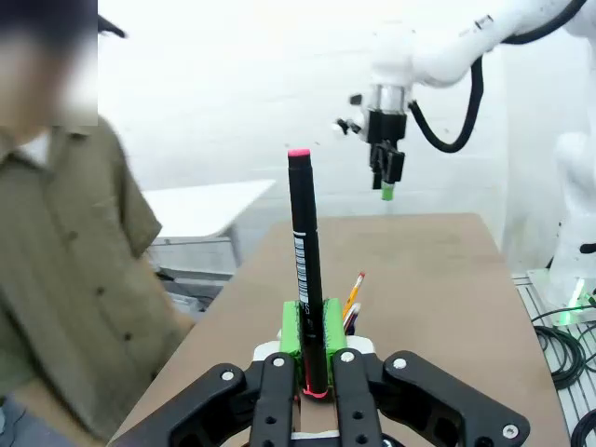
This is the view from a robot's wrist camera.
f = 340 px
the point at x=263, y=399 z distance from camera = 8cm
Euclidean distance the point at x=223, y=85 to the point at x=538, y=159 = 170cm
the point at x=569, y=342 observed depth = 53cm
